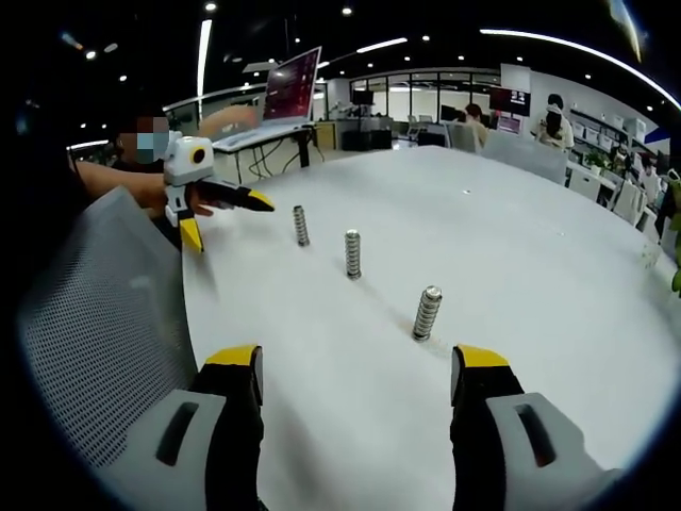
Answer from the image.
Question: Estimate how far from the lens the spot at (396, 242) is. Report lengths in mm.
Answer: 310 mm

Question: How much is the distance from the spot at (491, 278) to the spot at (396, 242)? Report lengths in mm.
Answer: 139 mm

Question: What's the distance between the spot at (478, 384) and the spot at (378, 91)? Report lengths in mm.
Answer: 6731 mm

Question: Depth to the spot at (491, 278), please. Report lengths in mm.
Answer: 234 mm

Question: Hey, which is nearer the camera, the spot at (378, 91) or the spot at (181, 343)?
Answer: The spot at (181, 343)

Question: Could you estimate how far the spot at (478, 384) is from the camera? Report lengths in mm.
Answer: 63 mm

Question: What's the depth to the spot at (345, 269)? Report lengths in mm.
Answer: 267 mm

